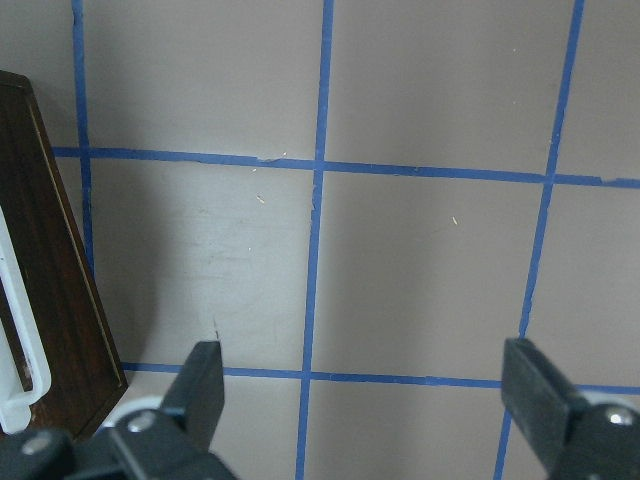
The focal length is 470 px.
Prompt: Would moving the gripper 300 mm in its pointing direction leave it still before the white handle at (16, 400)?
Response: No

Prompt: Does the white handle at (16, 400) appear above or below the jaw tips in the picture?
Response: Below

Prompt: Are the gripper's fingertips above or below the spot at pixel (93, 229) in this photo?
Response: Below

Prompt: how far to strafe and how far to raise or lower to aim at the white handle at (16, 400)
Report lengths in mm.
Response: Left by 245 mm, down by 117 mm

